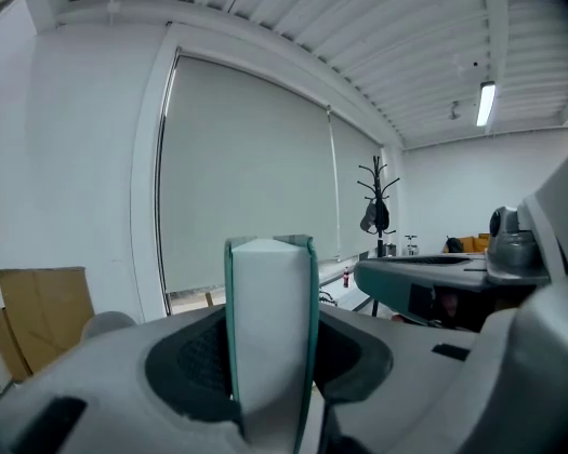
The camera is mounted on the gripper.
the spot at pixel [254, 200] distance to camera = 119cm
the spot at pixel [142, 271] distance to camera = 59cm
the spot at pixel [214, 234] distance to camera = 101cm
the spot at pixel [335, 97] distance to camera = 167cm
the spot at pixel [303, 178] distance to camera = 149cm
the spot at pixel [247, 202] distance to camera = 115cm
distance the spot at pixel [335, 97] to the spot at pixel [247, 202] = 175cm
